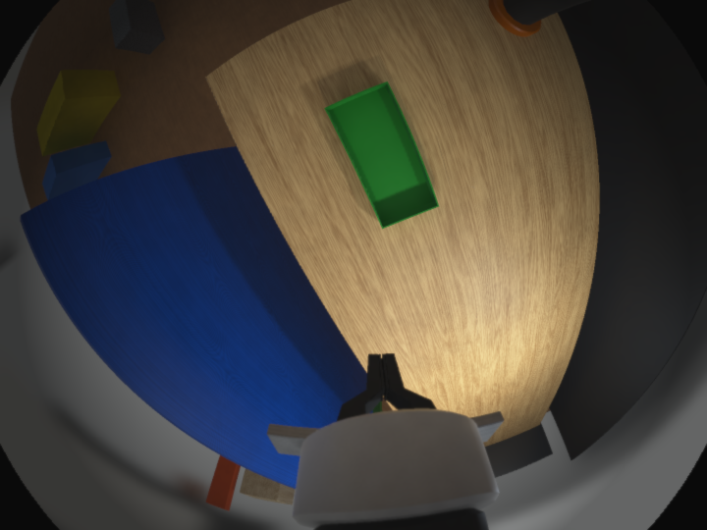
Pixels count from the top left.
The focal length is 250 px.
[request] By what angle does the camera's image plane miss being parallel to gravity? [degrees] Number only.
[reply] 61
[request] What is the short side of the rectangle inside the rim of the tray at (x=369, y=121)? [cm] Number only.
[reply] 8.3
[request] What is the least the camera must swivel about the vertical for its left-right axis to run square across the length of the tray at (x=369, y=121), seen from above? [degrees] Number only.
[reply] 29
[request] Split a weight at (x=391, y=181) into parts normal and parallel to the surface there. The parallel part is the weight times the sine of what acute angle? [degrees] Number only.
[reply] 0
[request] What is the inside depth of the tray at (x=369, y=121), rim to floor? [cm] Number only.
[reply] 2.2
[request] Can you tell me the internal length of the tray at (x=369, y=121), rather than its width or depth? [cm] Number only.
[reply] 17.9
